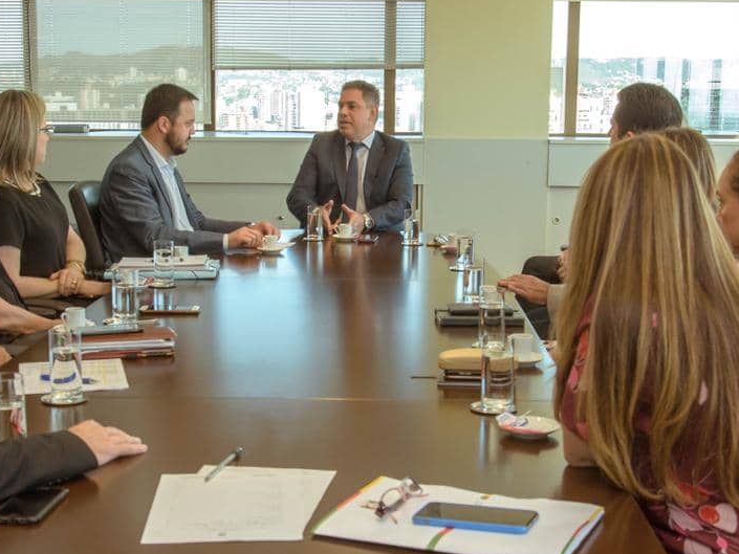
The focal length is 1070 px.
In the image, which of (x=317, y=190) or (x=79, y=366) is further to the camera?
(x=317, y=190)

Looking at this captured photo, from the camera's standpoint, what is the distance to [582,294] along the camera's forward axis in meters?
1.77

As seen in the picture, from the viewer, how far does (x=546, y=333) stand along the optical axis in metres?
4.28

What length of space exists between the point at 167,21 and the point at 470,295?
15.0ft

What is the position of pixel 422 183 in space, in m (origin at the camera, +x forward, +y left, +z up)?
(7.11, -0.35, 0.62)

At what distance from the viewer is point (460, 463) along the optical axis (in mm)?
1780

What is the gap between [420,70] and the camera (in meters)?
7.43

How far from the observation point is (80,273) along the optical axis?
4253 mm

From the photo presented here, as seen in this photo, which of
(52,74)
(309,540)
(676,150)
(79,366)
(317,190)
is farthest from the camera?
(52,74)

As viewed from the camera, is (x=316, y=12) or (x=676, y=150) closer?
(x=676, y=150)

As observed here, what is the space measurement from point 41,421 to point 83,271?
2.45 metres

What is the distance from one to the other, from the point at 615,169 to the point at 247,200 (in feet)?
18.6

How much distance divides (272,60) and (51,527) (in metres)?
6.16

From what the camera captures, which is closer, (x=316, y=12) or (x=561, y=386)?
(x=561, y=386)

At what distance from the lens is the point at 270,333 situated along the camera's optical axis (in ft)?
9.22

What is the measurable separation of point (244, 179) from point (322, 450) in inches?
218

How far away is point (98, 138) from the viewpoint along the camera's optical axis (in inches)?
279

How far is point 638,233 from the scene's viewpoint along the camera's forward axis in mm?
1707

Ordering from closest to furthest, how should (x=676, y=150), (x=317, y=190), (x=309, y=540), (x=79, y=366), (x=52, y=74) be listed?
(x=309, y=540) < (x=676, y=150) < (x=79, y=366) < (x=317, y=190) < (x=52, y=74)

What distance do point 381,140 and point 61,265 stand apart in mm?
2050

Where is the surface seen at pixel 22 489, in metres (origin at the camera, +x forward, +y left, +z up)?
(1.56, 0.51, -0.32)

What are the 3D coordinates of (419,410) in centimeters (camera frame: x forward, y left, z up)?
(210, -10, -26)

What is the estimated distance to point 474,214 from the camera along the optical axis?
7174 mm
